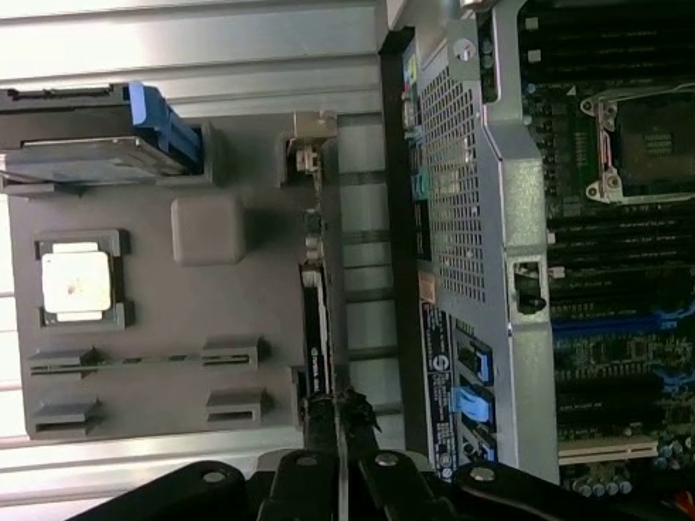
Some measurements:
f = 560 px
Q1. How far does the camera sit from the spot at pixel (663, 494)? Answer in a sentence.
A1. The spot at pixel (663, 494) appears at a camera distance of 36.9 centimeters.

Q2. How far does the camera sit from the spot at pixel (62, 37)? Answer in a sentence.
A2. The spot at pixel (62, 37) appears at a camera distance of 35.4 centimeters.

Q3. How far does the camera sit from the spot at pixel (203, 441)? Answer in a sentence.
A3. The spot at pixel (203, 441) appears at a camera distance of 37.5 centimeters.

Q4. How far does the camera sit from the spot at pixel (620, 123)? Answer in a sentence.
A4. The spot at pixel (620, 123) appears at a camera distance of 36.9 centimeters.

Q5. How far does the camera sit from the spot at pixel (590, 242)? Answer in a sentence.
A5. The spot at pixel (590, 242) appears at a camera distance of 37.2 centimeters.

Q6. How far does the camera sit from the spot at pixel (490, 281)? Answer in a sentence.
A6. The spot at pixel (490, 281) appears at a camera distance of 23.3 centimeters.

